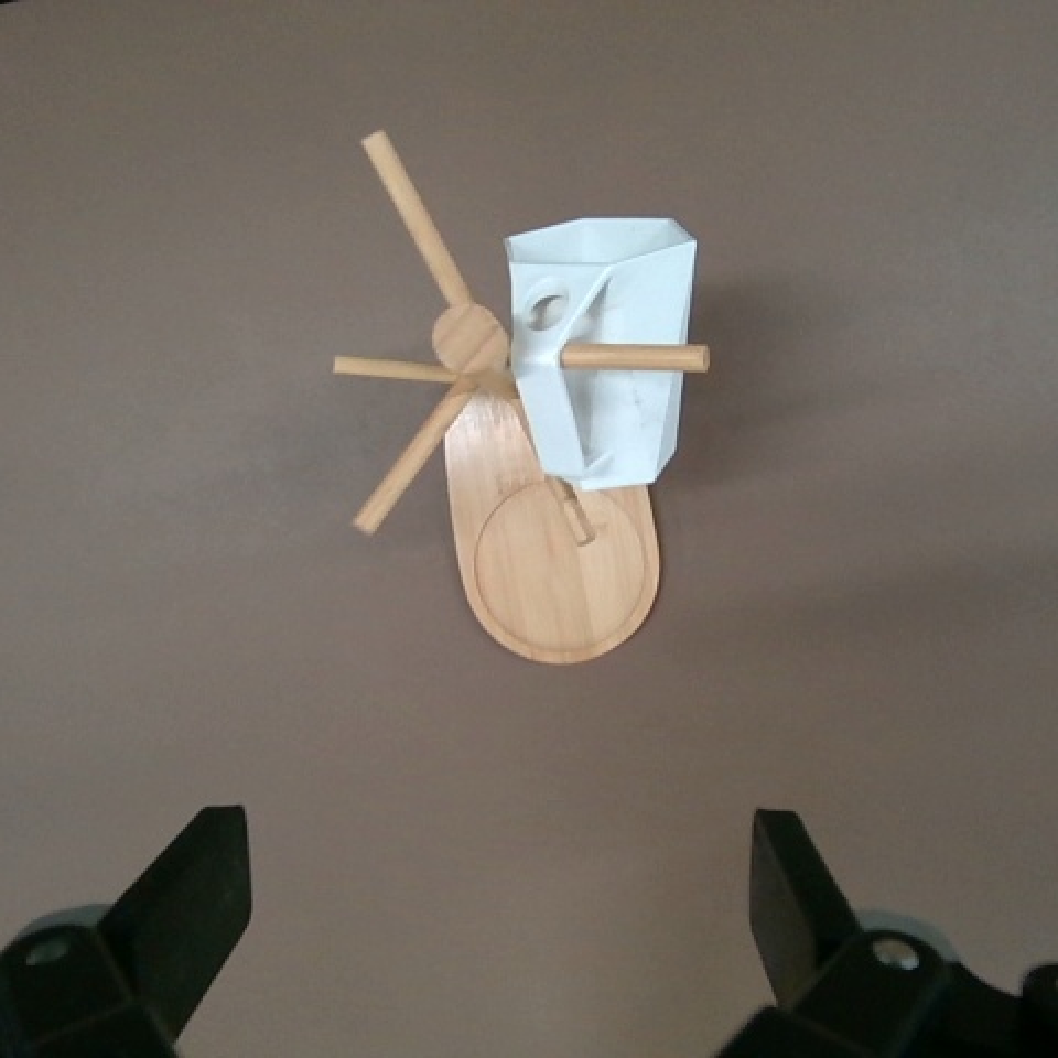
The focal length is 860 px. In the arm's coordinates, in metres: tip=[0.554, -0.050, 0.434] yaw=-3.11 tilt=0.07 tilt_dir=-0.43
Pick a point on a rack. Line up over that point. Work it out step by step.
Rack: at (563, 580)
Spot straight below the gripper: (577, 591)
Gap right in the image ≈ -0.010 m
Gap up in the image ≈ 0.008 m
Image right, in the arm's axes = (cos(yaw), sin(yaw)) = (cos(-3.11), sin(-3.11)) = (-1.000, -0.032)
Image up, in the arm's axes = (-sin(yaw), cos(yaw)) = (0.032, -1.000)
Move = gap right × image right + gap up × image up = -0.010 × (-1.000, -0.032) + 0.008 × (0.032, -1.000) = (0.010, -0.008) m
Goal = tip + move = (0.554, -0.050) + (0.010, -0.008) = (0.564, -0.058) m
Length of the move = √(0.010² + (-0.008)²) = 0.013 m
Lined up before the move (within 0.02 m)? 0.013 < 0.02, so yes
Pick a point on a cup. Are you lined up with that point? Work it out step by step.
Cup: at (631, 287)
Spot straight below the gripper: (577, 591)
Gap right in the image ≈ 0.032 m
Gap up in the image ≈ 0.146 m
Image right, in the arm's axes = (cos(yaw), sin(yaw)) = (cos(-3.11), sin(-3.11)) = (-1.000, -0.032)
Image up, in the arm's axes = (-sin(yaw), cos(yaw)) = (0.032, -1.000)
Move = gap right × image right + gap up × image up = 0.032 × (-1.000, -0.032) + 0.146 × (0.032, -1.000) = (-0.027, -0.147) m
Goal = tip + move = (0.554, -0.050) + (-0.027, -0.147) = (0.527, -0.197) m
Length of the move = √((-0.027)² + (-0.147)²) = 0.149 m
Lined up (within 0.02 m)? 0.149 ≥ 0.02, so no
